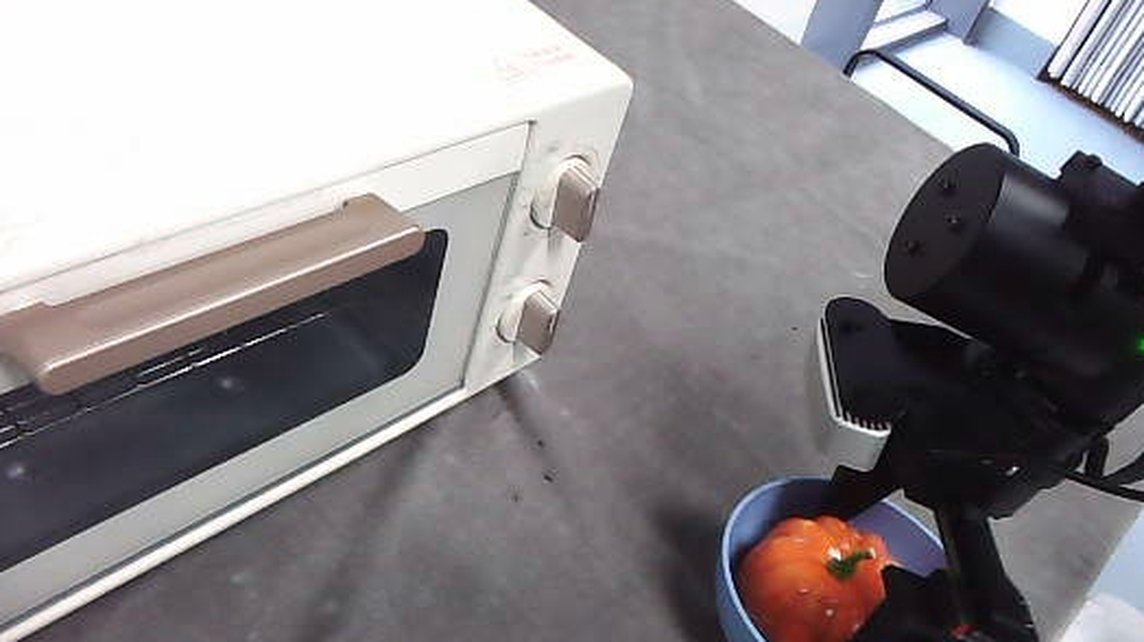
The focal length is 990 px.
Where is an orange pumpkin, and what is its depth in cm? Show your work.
Position in the image: (811, 586)
Edge pixels: (747, 553), (866, 617)
Apparent size = sqrt((866 - 747)^2 + (617 - 553)^2) = 135 px
Actual size ≈ 6.5 cm
Depth = focal length * actual size / apparent size = 990 * 6.5 / 135 = 47.7 cm
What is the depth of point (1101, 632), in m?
0.59
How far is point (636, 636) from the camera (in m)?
0.49
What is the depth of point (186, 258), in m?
0.31
